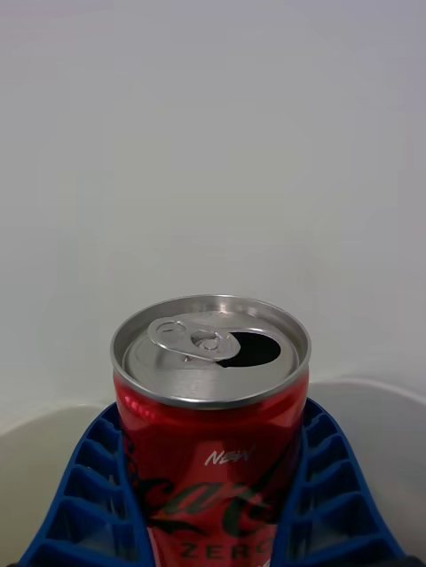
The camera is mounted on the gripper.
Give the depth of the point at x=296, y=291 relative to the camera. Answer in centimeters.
28.7 centimeters.
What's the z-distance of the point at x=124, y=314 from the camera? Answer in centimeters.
31.4 centimeters.
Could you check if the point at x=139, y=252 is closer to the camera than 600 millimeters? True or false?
True.
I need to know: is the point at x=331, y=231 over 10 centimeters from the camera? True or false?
True.
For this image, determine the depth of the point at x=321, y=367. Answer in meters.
0.311 meters.
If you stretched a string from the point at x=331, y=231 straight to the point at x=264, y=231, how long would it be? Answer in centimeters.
5.1 centimeters.
